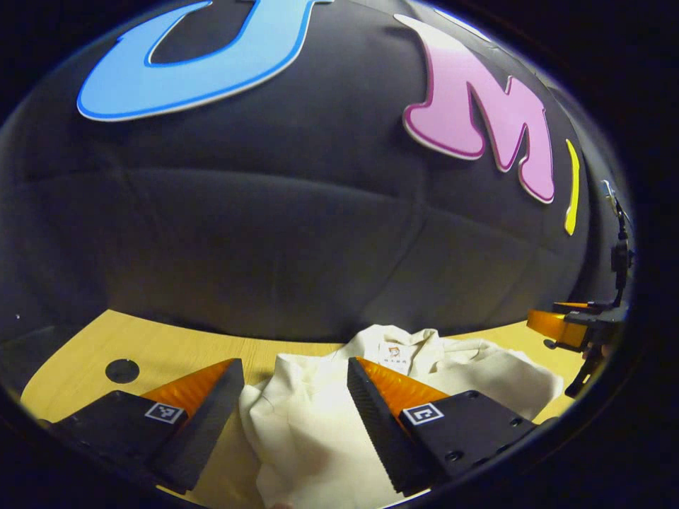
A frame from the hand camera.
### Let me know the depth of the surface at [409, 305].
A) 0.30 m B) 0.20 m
A

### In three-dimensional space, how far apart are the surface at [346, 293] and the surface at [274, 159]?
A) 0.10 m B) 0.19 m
B

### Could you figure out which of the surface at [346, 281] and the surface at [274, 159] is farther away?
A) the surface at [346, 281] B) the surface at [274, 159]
A

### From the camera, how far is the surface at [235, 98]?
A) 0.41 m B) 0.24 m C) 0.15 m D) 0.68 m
C

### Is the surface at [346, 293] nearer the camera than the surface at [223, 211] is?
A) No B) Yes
A

